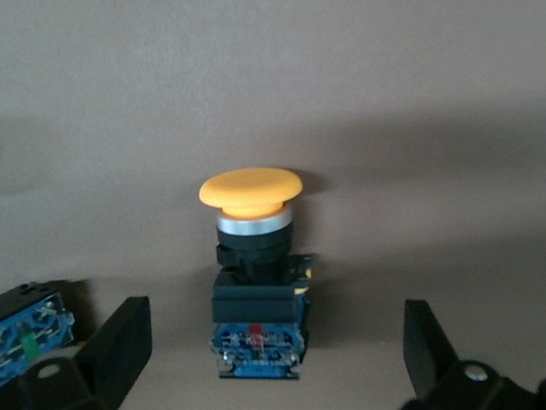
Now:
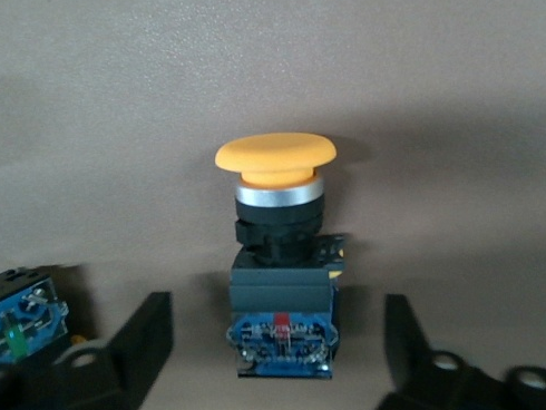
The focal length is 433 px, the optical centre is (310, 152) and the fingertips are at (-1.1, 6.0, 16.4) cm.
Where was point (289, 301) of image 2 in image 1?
[262, 314]
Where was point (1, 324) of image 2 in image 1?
[18, 333]
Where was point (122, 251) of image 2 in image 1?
[121, 268]
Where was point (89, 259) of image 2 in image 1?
[93, 274]
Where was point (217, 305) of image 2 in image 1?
[205, 315]
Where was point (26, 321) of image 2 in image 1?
[38, 329]
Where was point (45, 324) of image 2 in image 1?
[54, 332]
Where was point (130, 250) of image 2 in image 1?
[129, 267]
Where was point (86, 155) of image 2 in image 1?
[90, 184]
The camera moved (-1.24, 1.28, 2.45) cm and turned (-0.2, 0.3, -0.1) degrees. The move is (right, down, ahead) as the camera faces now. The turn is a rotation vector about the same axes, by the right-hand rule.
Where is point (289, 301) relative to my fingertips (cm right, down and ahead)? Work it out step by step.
In image 1: (262, 314)
Lens distortion: small
With the camera's turn undone = (262, 314) rotated by (0.2, -0.3, 0.1) degrees = (259, 312)
Disparity in x = 259 - 289 = -30 px
Pixels from centre = 259 - 310 = -51 px
Depth = (focal length * move right - pixels from centre * move ahead) / disparity = (433 * (-1.24) - (-51) * 2.45) / (-30) = (-536.92 - (-124.95)) / (-30) = -411.97 / (-30) = 13.7 cm
Right of the camera = (x - centre x) * depth / focal length = (289 - 310) * 13.7 / 433 = -0.7 cm
Down from the camera = (y - centre y) * depth / focal length = (301 - 152) * 13.7 / 433 = 4.7 cm
From the fingertips = (right, down, depth) - fingertips = (-0.7, 4.7, 13.7) - (-1.1, 6.0, 16.4) = (0.4, -1.3, -2.7) cm
Would closing now pinch that exact spot? maybe
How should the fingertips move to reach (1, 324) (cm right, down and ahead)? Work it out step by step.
In image 1: (18, 333)
Lens distortion: small, but there's too little parallax to triangulate reliably
Estimated depth ~ 14.8 cm
Right of the camera ~ -10.7 cm
Down from the camera ~ 6.0 cm
From the fingertips = (right, down, depth) - fingertips = (-10.7, 6.0, 14.8) - (-1.1, 6.0, 16.4) = (-9.6, 0.0, -1.6) cm
Would closing now pinch that exact spot? no
